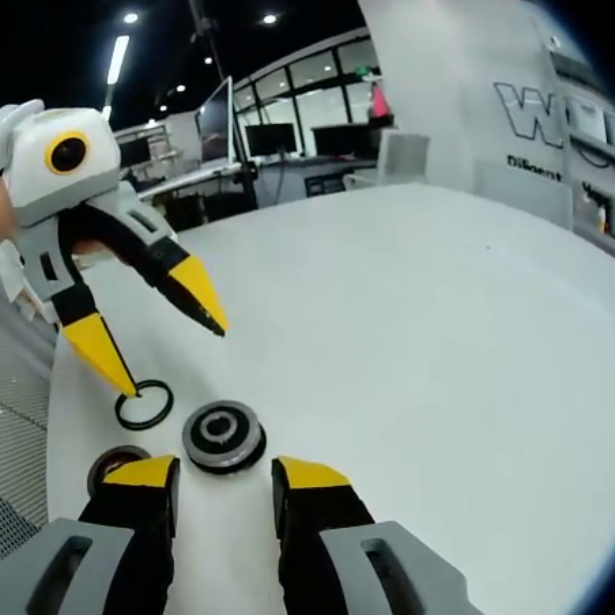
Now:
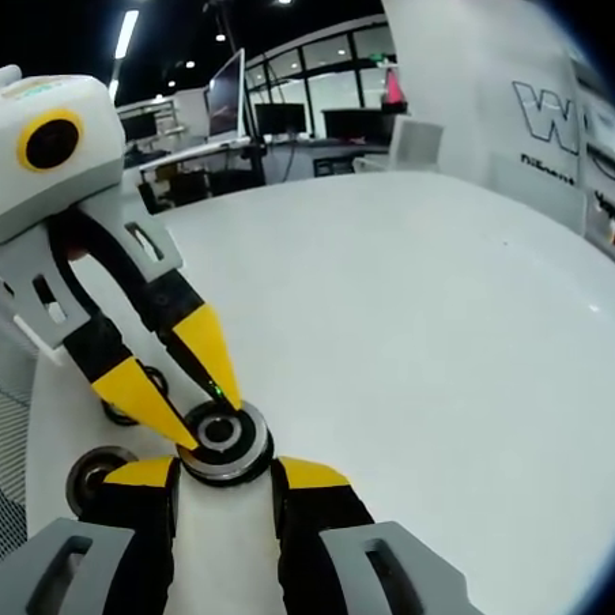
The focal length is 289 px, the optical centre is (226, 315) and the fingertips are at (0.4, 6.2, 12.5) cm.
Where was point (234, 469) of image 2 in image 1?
[232, 458]
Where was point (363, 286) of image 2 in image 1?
[350, 298]
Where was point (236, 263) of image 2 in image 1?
[232, 283]
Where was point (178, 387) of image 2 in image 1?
[183, 396]
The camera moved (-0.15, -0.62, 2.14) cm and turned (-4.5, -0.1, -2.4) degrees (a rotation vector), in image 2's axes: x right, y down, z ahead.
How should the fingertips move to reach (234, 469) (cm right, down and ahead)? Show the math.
Match in image 1: (232, 458)
Lens distortion: noticeable, but triangulation still works here
With the camera's turn undone = (232, 458) rotated by (4.5, 0.1, 2.4) degrees = (227, 431)
Shift in y = 431 - 469 = -38 px
Pixels from centre = 431 - 315 = 116 px
Depth = (focal length * move down - pixels from centre * move ahead) / shift = (289 * (-0.62) - 116 * 2.14) / (-38) = (-179.18 - 248.24) / (-38) = -427.42 / (-38) = 11.2 cm
Right of the camera ~ 0.4 cm
Down from the camera ~ 6.6 cm
From the fingertips = (right, down, depth) - fingertips = (0.4, 6.6, 11.2) - (0.4, 6.2, 12.5) = (0.0, 0.4, -1.3) cm
Between the fingers? yes
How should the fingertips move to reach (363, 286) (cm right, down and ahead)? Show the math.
Match in image 1: (350, 298)
Lens distortion: too large to triangulate
Depth by eye ~ 23.1 cm
Right of the camera ~ 12.0 cm
Down from the camera ~ -2.6 cm
From the fingertips = (right, down, depth) - fingertips = (12.0, -2.6, 23.1) - (0.4, 6.2, 12.5) = (11.6, -8.8, 10.6) cm
Between the fingers? no
